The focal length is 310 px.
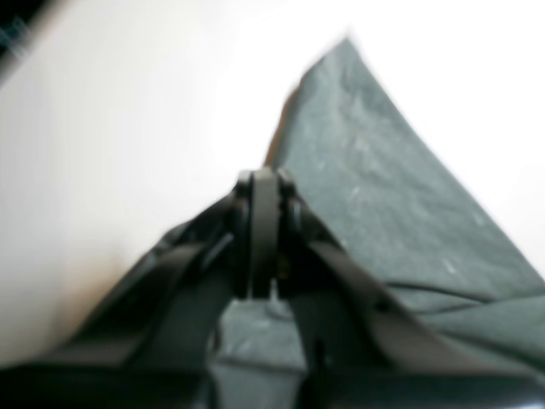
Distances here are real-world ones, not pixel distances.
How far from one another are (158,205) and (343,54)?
0.19 m

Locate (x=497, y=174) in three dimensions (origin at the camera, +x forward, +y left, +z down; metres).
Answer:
(0.265, -0.187, -0.025)

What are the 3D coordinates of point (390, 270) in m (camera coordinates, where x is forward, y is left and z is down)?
(0.243, -0.091, 0.051)

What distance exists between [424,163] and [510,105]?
0.10 m

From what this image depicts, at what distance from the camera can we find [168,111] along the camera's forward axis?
224mm

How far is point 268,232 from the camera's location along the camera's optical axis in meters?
0.10

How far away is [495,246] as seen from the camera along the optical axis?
259mm

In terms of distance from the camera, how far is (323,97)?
0.24 metres

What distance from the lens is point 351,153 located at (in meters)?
0.24

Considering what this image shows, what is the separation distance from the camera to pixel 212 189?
0.23 meters

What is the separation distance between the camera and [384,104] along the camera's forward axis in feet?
0.82

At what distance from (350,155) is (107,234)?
190 mm

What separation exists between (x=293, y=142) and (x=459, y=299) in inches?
7.16

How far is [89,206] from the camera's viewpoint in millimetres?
212

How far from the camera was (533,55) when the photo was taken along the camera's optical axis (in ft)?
0.91

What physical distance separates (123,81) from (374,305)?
23.1cm

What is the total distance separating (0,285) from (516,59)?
17.42 inches

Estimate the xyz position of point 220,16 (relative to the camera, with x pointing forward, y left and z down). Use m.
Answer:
(0.234, 0.040, -0.143)
